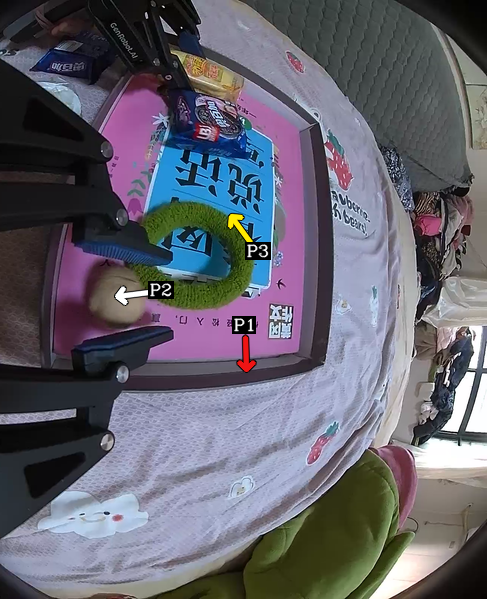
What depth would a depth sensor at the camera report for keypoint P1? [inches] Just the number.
6.6
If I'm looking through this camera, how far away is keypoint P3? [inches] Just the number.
6.8
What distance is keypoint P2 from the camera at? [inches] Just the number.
4.2
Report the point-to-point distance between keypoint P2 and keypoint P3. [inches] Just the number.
4.3
